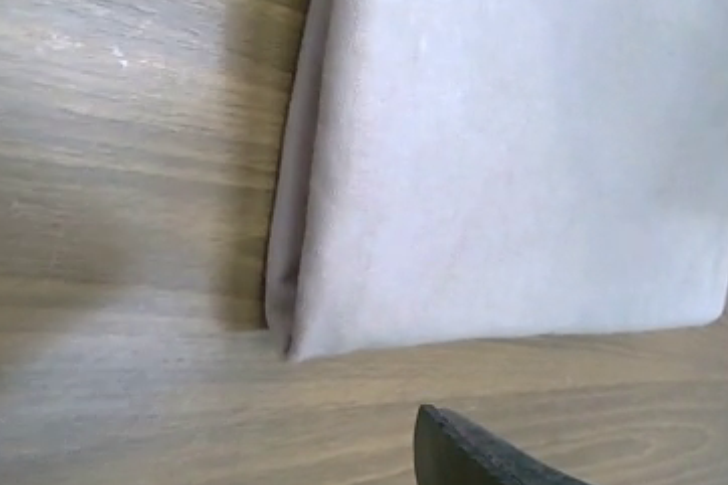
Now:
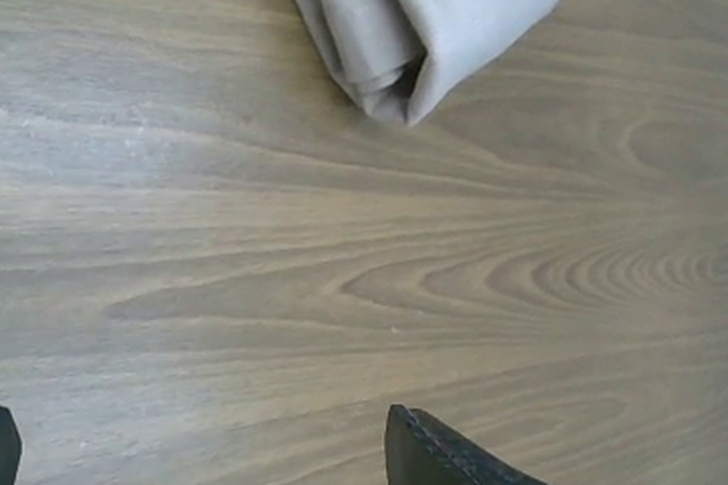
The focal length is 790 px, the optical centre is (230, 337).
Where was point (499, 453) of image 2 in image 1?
[588, 472]
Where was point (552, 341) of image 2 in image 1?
[664, 358]
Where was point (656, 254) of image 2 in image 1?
out of view
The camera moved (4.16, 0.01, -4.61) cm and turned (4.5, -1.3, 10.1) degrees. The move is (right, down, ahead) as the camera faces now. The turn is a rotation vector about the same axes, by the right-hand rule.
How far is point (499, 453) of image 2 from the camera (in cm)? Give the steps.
In image 1: (588, 472)
Lens distortion: small
With the camera's turn undone = (588, 472) rotated by (-4.5, 1.3, -10.1) degrees = (639, 470)
Shift in x = 639 - 499 = 140 px
Pixels from centre = 639 - 230 = 409 px
Depth = (focal length × move right - pixels from centre × move ahead) / shift = (790 × 4.16 - 409 × (-4.61)) / 140 = (3286.4 - (-1885.49)) / 140 = 5171.89 / 140 = 36.9 cm
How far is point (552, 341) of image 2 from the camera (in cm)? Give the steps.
In image 1: (664, 358)
Lens distortion: small
With the camera's turn undone = (664, 358) rotated by (-4.5, 1.3, -10.1) degrees = (691, 341)
Shift in x = 691 - 552 = 139 px
Pixels from centre = 691 - 230 = 461 px
Depth = (focal length × move right - pixels from centre × move ahead) / shift = (790 × 4.16 - 461 × (-4.61)) / 139 = (3286.4 - (-2125.21)) / 139 = 5411.61 / 139 = 38.9 cm
